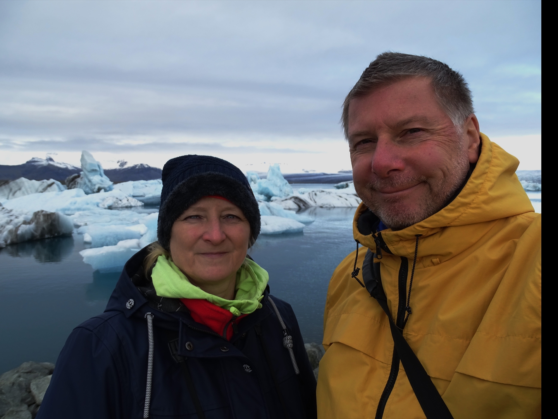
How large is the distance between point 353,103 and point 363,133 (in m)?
0.12

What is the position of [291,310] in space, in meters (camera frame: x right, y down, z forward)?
(0.06, 0.51, 1.80)

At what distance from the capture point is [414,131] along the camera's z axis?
1.21m

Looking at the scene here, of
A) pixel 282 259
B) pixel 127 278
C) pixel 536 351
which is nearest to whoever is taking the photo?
pixel 536 351

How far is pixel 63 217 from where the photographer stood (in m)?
12.9

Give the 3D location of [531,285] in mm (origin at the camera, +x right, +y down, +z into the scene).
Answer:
(584, 176, 855)

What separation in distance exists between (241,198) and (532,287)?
962 millimetres

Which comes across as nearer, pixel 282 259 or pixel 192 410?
pixel 192 410

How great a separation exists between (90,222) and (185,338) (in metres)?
15.5

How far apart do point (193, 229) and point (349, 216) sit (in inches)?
746

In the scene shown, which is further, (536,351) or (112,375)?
(112,375)

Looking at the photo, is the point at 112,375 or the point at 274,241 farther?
the point at 274,241

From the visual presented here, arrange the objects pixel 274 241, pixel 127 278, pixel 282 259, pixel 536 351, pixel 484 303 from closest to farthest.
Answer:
pixel 536 351, pixel 484 303, pixel 127 278, pixel 282 259, pixel 274 241

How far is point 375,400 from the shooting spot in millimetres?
1125

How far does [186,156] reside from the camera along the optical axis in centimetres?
152

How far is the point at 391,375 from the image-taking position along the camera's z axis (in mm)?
1130

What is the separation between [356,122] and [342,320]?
734 mm

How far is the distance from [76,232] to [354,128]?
1538 centimetres

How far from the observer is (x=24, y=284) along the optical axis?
26.4 feet

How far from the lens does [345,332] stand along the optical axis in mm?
1267

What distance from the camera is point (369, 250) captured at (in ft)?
4.77

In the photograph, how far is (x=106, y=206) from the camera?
21395 mm

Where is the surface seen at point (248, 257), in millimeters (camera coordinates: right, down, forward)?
(-152, 232, 1734)
